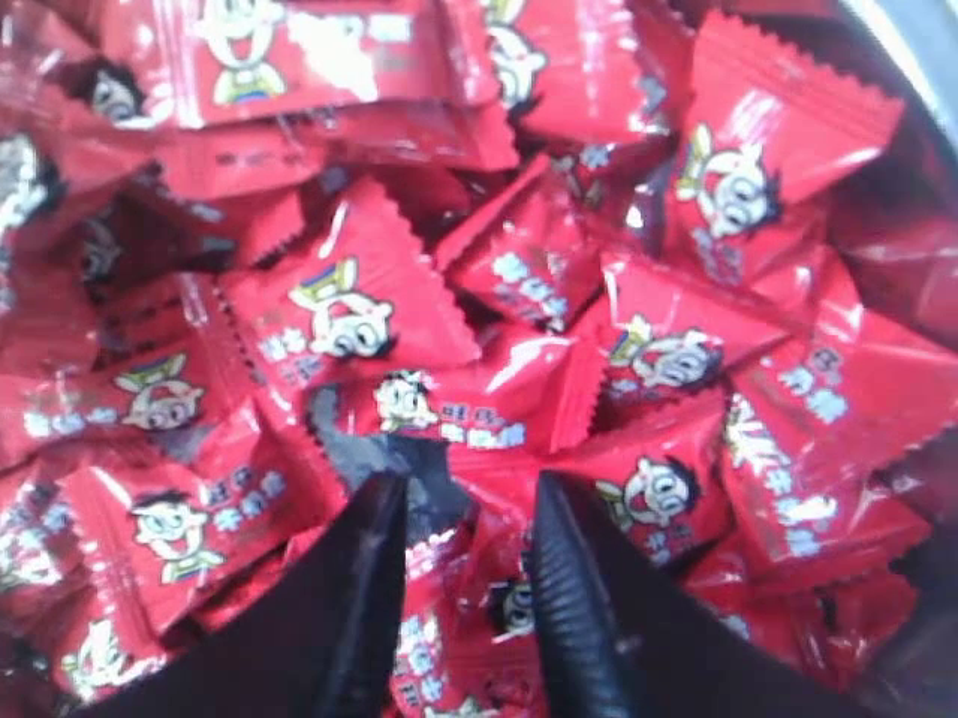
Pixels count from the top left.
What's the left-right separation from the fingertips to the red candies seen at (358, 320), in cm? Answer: left 1.6
